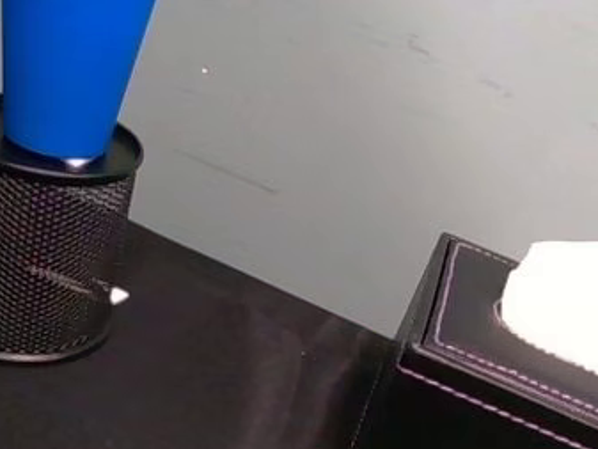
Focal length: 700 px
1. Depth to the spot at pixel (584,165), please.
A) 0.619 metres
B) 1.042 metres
A
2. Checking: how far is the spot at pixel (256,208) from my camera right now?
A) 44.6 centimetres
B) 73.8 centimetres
B
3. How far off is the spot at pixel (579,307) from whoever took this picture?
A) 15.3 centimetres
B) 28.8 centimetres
B
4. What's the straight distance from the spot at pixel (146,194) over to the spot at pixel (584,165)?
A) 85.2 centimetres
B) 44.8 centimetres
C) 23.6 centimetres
B
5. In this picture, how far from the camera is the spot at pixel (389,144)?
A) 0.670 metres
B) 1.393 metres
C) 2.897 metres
A
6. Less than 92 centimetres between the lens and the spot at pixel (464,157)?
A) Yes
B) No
A
